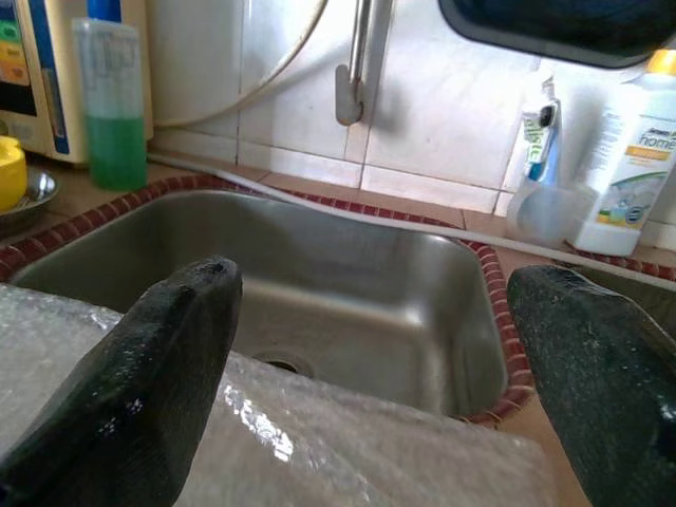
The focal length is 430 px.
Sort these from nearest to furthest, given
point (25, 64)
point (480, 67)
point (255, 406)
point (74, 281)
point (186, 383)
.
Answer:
point (186, 383), point (255, 406), point (74, 281), point (25, 64), point (480, 67)

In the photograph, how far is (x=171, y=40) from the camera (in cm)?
59.3

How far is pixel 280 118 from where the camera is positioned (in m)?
0.608

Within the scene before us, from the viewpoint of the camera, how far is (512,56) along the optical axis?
526 mm

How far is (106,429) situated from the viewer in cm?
5.3

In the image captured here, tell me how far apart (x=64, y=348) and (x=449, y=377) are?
0.372 metres

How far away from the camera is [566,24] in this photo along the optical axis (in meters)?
0.469

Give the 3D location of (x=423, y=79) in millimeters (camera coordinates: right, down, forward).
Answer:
(111, -219, 553)

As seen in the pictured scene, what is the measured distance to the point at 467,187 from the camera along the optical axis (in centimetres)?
59.7

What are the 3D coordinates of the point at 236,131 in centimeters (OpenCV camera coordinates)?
(-15.3, -17.1, 62.8)

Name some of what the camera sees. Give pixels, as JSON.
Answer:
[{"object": "small clear cup", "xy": [545, 211]}]

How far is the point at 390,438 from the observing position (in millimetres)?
206

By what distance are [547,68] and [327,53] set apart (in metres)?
0.280

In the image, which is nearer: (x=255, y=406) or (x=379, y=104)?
(x=255, y=406)

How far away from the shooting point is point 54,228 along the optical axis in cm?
38.7

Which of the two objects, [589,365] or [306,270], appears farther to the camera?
[306,270]

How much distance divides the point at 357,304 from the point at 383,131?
24.5 cm

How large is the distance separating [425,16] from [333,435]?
1.672 ft
